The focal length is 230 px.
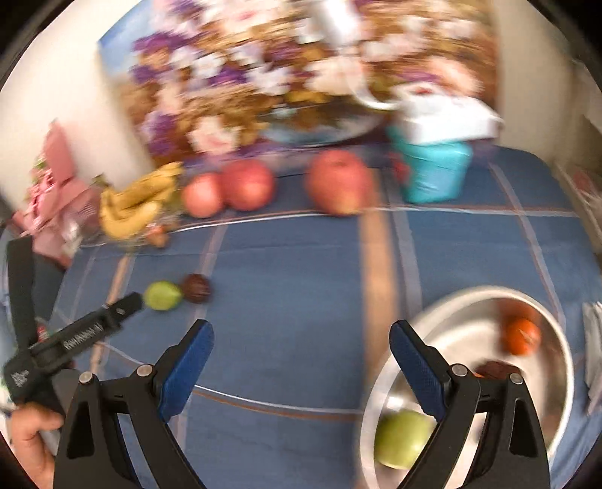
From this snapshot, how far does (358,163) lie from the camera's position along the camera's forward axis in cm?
23.8

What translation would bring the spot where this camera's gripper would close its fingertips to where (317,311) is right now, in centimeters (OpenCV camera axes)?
(1.6, 1.5, 9.1)

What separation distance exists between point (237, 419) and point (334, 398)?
9.9 cm

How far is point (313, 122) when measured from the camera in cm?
27.1

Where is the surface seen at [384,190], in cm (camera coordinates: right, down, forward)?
(11.1, -9.0, 28.2)

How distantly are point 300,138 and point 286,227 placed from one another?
5.15 inches

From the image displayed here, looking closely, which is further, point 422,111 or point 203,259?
point 203,259

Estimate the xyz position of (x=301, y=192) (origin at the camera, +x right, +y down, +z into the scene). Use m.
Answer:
(0.002, -0.093, 0.315)

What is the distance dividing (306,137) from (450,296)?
0.875ft

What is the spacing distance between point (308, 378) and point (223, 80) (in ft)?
1.20

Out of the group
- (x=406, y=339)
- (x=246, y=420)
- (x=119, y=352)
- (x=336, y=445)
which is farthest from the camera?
(x=119, y=352)

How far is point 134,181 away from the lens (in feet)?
1.47

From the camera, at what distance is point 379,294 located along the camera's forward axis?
8.22 inches

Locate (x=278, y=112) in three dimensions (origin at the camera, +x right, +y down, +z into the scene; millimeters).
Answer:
(-29, -195, 264)

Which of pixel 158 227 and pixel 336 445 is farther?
pixel 158 227

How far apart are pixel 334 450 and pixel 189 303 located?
23.5cm

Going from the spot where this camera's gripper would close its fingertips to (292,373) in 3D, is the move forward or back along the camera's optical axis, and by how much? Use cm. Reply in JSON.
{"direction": "forward", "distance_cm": 6.7}

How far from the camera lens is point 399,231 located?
0.787 ft

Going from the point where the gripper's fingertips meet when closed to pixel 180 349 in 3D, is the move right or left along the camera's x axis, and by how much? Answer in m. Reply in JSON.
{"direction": "left", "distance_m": 0.050}

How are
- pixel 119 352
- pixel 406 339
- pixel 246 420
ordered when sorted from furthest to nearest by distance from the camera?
pixel 119 352, pixel 246 420, pixel 406 339

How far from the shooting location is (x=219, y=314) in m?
0.25

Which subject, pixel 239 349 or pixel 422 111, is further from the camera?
pixel 239 349

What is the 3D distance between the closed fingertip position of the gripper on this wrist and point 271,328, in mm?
104

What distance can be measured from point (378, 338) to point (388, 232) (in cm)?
11.6

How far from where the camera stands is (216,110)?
265 mm

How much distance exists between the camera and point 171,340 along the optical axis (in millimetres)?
245

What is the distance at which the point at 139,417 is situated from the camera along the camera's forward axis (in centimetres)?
4.2
